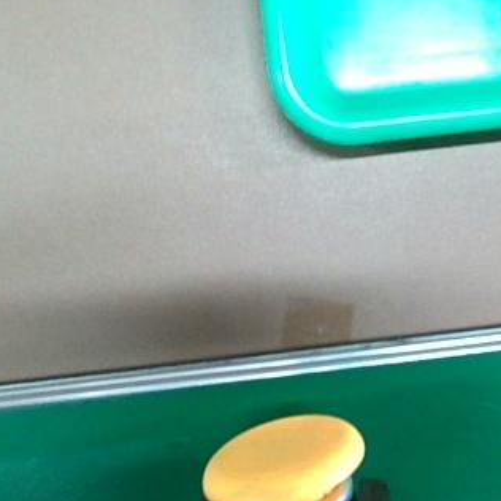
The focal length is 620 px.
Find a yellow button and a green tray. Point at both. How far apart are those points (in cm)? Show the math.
Yellow button: at (284, 463), depth: about 13.9 cm
Green tray: at (419, 21), depth: about 25.0 cm
Difference across the image: about 15.6 cm
Depth difference = 25.0 - 13.9 = 11.1 cm
Total distance = sqrt(difference across the image^2 + depth difference^2) = sqrt(15.6^2 + 11.1^2) = 19.1 cm
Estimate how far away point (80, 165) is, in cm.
25.1
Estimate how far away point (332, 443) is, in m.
0.145
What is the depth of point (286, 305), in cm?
26.4
